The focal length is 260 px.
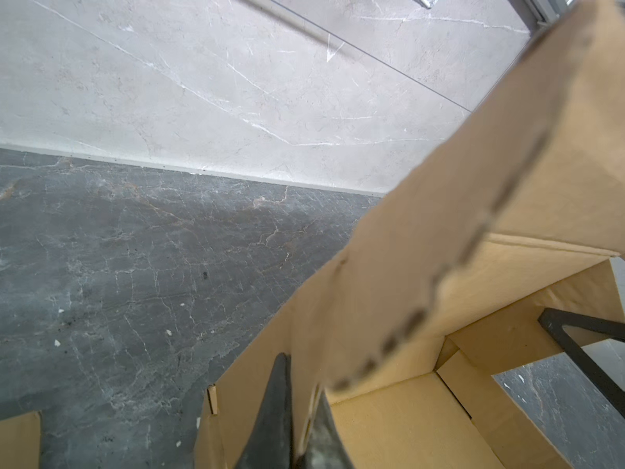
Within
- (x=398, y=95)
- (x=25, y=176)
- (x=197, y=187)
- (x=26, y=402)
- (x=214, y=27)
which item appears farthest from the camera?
(x=398, y=95)

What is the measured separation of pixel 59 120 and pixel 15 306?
8.71 inches

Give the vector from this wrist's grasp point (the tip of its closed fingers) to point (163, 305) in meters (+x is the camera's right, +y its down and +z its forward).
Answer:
(-0.128, 0.013, 0.136)

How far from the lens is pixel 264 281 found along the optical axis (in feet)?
0.998

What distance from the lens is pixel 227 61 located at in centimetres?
32.5

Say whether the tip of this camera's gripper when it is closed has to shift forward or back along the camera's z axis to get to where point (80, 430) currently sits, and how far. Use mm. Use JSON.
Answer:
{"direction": "forward", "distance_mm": 64}

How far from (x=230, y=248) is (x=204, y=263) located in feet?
0.131

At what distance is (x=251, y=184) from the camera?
1.375ft

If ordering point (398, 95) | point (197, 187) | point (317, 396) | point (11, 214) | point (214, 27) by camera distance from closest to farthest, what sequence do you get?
point (317, 396) → point (11, 214) → point (214, 27) → point (197, 187) → point (398, 95)

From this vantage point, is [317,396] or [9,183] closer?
[317,396]

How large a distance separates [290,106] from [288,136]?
4.9 centimetres

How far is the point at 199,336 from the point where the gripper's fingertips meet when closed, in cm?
16.7

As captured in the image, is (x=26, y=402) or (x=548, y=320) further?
(x=548, y=320)

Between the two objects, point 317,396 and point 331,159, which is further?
point 331,159

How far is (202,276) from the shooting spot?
0.270m

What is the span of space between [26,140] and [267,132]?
0.980 ft

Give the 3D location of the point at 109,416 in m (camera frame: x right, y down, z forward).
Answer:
(-0.134, 0.112, 0.171)

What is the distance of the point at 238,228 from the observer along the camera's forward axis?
340mm

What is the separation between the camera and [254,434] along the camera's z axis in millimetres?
65

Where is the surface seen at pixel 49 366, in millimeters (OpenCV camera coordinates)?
(-179, 83, 171)

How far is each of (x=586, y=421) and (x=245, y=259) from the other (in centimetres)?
52.6

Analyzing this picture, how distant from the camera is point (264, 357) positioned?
109 millimetres

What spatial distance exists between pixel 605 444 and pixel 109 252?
0.656 m

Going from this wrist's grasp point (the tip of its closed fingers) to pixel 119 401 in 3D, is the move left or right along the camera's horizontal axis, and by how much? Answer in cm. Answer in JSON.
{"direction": "left", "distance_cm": 12.6}

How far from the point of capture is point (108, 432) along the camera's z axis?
0.542 ft

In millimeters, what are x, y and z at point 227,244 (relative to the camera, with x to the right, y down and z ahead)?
(-104, 10, 314)

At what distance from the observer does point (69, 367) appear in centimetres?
17.5
